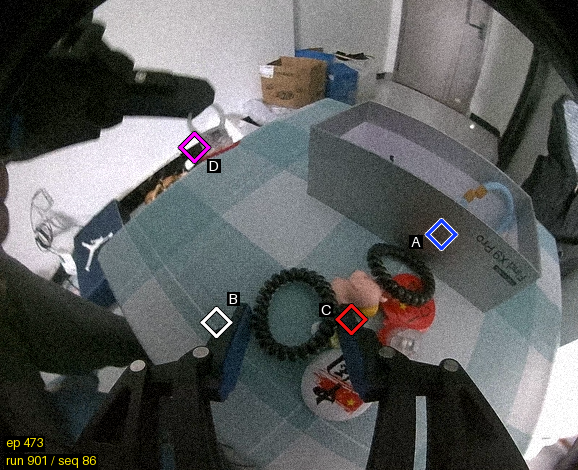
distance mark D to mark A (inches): 39.9
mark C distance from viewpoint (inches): 4.0
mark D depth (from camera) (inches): 33.3
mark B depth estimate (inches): 5.0
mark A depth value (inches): 4.6
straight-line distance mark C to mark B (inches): 3.2
